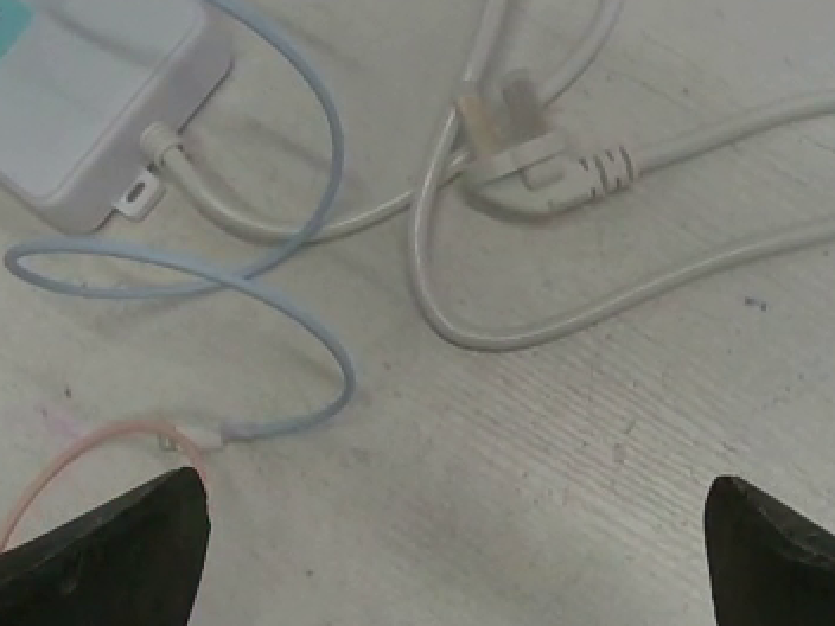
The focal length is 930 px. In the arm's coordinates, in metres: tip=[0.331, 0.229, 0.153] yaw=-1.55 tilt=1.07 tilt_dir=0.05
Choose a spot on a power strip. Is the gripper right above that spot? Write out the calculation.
Power strip: pixel (41, 60)
Spot straight below the gripper: (496, 532)
Gap right in the picture ≈ -0.135 m
Gap up in the picture ≈ 0.138 m
Picture right, in the arm's axes = (cos(yaw), sin(yaw)) = (cos(-1.55), sin(-1.55)) = (0.021, -1.000)
Picture up, in the arm's axes = (-sin(yaw), cos(yaw)) = (1.000, 0.021)
Move = gap right × picture right + gap up × picture up = -0.135 × (0.021, -1.000) + 0.138 × (1.000, 0.021) = (0.135, 0.138) m
Target = tip + move = (0.331, 0.229) + (0.135, 0.138) = (0.466, 0.367) m
Distance to move = √(0.135² + 0.138²) = 0.193 m
Lined up (within 0.02 m)? 0.193 ≥ 0.02, so no
